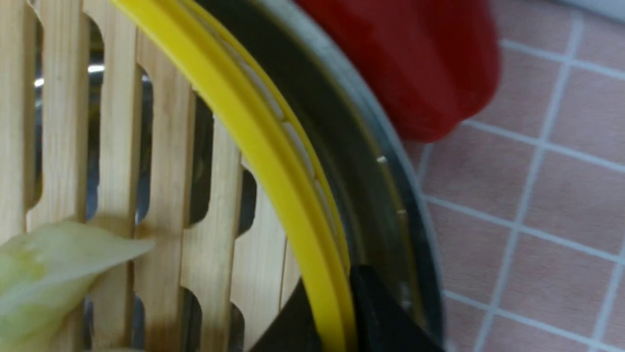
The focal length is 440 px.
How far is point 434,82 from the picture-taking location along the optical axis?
0.151m

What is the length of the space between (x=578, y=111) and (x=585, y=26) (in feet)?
0.125

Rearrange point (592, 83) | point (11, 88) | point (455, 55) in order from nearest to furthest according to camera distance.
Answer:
1. point (11, 88)
2. point (455, 55)
3. point (592, 83)

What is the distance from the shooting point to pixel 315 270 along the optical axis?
8.4 cm

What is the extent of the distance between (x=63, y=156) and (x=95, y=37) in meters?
0.038

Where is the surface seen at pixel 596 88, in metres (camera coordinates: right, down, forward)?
(0.122, -0.042, 0.197)

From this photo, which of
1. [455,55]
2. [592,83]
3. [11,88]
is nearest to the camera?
[11,88]

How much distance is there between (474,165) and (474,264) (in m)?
0.045

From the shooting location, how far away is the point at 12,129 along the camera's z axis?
13.5cm

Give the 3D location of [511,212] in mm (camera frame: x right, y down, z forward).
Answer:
(86, 13, 201)

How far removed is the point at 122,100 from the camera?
0.135 m

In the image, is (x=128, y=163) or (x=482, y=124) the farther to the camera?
(x=482, y=124)

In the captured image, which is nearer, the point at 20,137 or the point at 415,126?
the point at 20,137

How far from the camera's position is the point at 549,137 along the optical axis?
0.199 m

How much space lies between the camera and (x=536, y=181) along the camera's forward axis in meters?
0.200

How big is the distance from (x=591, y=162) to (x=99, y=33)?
0.200 metres

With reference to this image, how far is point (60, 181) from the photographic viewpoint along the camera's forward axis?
139 millimetres

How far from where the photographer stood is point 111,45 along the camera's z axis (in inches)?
5.15

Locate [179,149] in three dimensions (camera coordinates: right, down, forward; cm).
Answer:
(-4.3, -1.1, 13.6)

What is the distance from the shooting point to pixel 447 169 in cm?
20.3

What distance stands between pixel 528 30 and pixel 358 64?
0.105 m

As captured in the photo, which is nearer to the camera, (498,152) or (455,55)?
(455,55)

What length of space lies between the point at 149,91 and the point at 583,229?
0.186 metres
